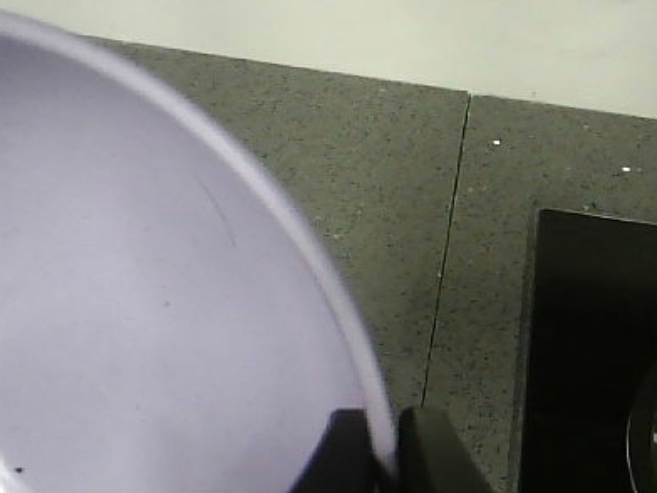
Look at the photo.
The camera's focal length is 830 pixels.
From where this photo was taken, how far away is the surface at x=584, y=428? In cm, please. -> I'd estimate 47.3cm.
I'd like the distance from the camera to the surface at x=525, y=344. In cm, please. -> The surface at x=525, y=344 sits about 51.1cm away.
Give me the depth of the surface at x=339, y=138. In cm, please. -> The depth is 61.2cm.
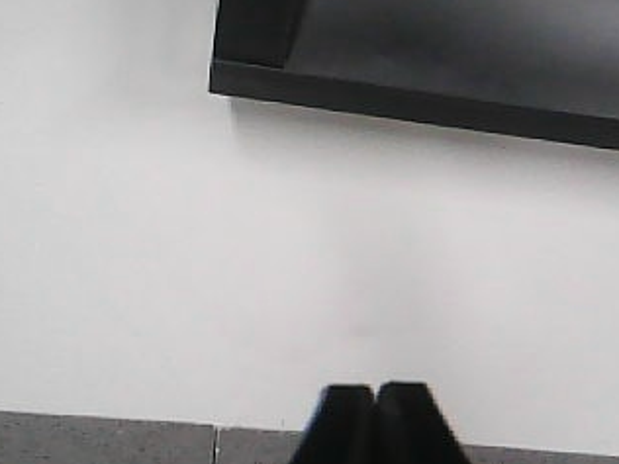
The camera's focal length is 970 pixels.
From where this photo was taken, how far away is the surface at x=96, y=8? In cm, please. -> I'd estimate 53.0cm.
I'd like the distance from the camera to the surface at x=514, y=339. In cm, please. -> The surface at x=514, y=339 sits about 67.2cm away.
Give me the depth of the surface at x=337, y=232. In cm, please. -> The depth is 61.7cm.
